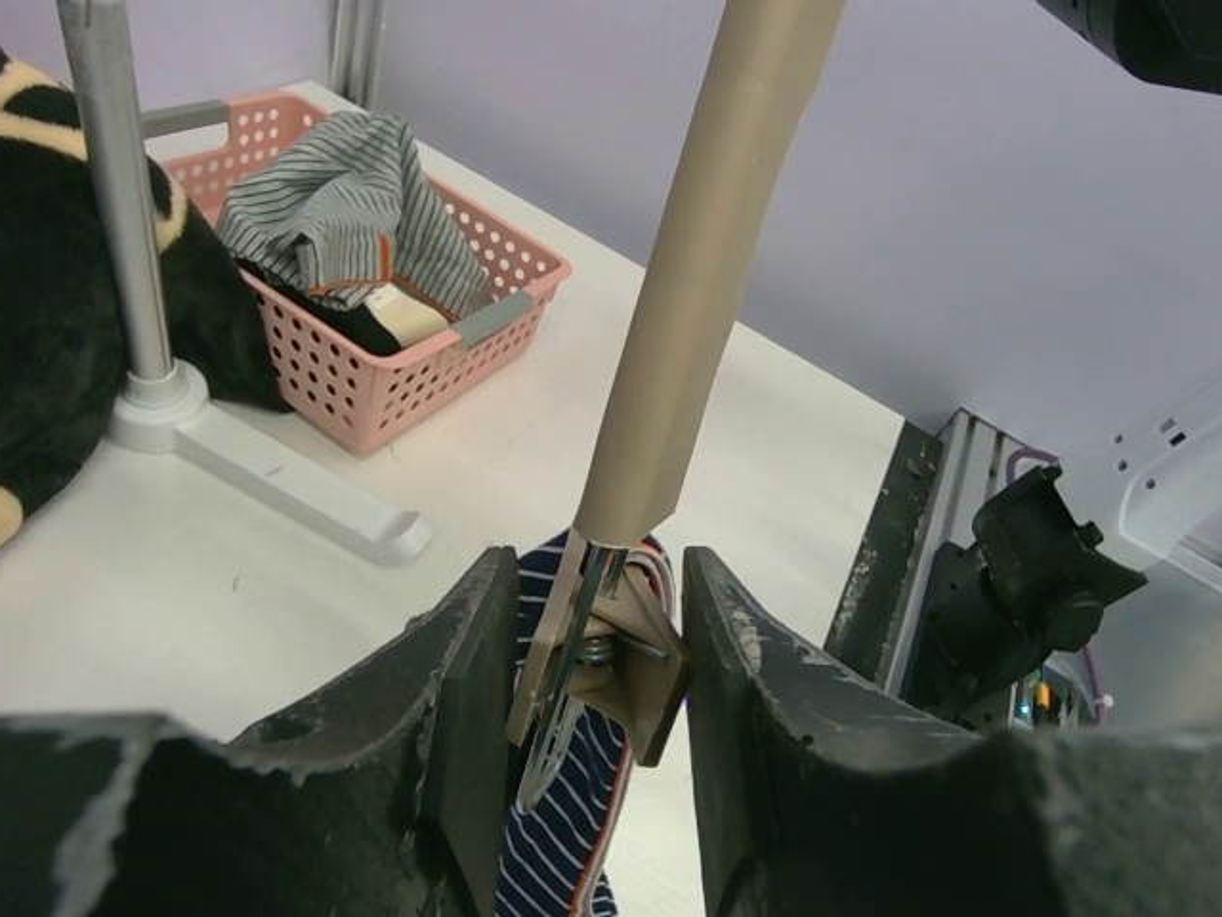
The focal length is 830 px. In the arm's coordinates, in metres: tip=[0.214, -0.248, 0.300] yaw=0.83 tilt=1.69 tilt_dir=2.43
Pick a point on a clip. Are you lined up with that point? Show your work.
Clip: pixel (611, 640)
Spot straight below the gripper: (601, 563)
Gap right in the picture ≈ 0.003 m
Gap up in the picture ≈ -0.011 m
Picture right, in the arm's axes = (cos(yaw), sin(yaw)) = (cos(0.83), sin(0.83)) = (0.675, 0.738)
Picture up, in the arm's axes = (-sin(yaw), cos(yaw)) = (-0.738, 0.675)
Move = gap right * picture right + gap up * picture up = 0.003 * (0.675, 0.738) + (-0.011) * (-0.738, 0.675) = (0.010, -0.005) m
New position = tip + move = (0.214, -0.248) + (0.010, -0.005) = (0.224, -0.253) m
Distance to move = sqrt(0.010^2 + (-0.005)^2) = 0.011 m
Lined up (within 0.02 m)? 0.011 < 0.02, so yes
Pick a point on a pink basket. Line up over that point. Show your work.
Pink basket: pixel (422, 365)
Spot straight below the gripper: (601, 563)
Gap right in the picture ≈ -0.054 m
Gap up in the picture ≈ 0.314 m
Picture right, in the arm's axes = (cos(yaw), sin(yaw)) = (cos(0.83), sin(0.83)) = (0.675, 0.738)
Picture up, in the arm's axes = (-sin(yaw), cos(yaw)) = (-0.738, 0.675)
Move = gap right * picture right + gap up * picture up = -0.054 * (0.675, 0.738) + 0.314 * (-0.738, 0.675) = (-0.268, 0.172) m
New position = tip + move = (0.214, -0.248) + (-0.268, 0.172) = (-0.054, -0.076) m
Distance to move = sqrt((-0.268)^2 + 0.172^2) = 0.318 m
Lined up before moving (within 0.02 m)? 0.318 >= 0.02, so no
